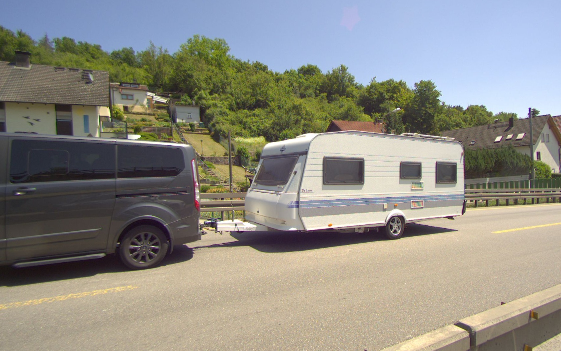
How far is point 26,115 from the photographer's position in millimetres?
27175

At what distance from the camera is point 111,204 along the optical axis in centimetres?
457

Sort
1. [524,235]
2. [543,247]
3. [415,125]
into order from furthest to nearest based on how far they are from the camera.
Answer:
[415,125] > [524,235] > [543,247]

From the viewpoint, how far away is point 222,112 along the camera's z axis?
185ft

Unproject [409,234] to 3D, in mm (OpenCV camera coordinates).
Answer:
(3268, 1421, 7754)

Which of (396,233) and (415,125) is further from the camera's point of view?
(415,125)

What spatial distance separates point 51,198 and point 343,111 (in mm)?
73302

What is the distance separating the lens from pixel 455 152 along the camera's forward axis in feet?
28.1

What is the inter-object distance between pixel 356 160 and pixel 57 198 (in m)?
5.45

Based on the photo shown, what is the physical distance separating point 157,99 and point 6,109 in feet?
131

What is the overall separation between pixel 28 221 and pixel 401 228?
7921mm

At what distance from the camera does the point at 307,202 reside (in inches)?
267

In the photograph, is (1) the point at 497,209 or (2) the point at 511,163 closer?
(1) the point at 497,209

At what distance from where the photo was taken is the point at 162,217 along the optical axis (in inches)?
195

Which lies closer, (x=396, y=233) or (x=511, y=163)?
(x=396, y=233)

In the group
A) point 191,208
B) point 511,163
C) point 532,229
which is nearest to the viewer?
point 191,208

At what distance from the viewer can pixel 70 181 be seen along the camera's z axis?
4.30 m

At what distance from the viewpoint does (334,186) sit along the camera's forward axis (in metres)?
6.48

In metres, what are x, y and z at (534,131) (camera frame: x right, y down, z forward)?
(38.60, -6.36, 45.93)

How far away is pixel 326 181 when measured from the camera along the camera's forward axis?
6.55 m

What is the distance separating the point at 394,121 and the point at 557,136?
3811 cm

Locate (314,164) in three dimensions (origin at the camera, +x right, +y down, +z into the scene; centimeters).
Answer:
(83, -27, 747)

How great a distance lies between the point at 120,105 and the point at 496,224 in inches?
2365
